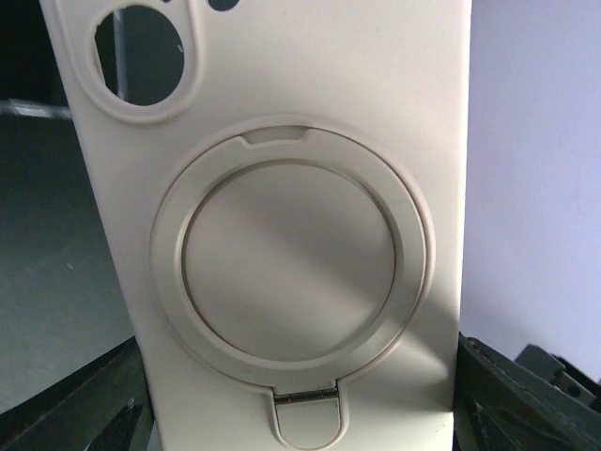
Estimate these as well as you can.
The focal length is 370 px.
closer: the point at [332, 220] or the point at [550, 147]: the point at [332, 220]
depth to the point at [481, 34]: 27.6 in
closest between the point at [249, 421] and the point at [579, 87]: the point at [249, 421]
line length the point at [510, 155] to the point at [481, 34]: 9.6 in
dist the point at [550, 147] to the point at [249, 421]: 28.7 in
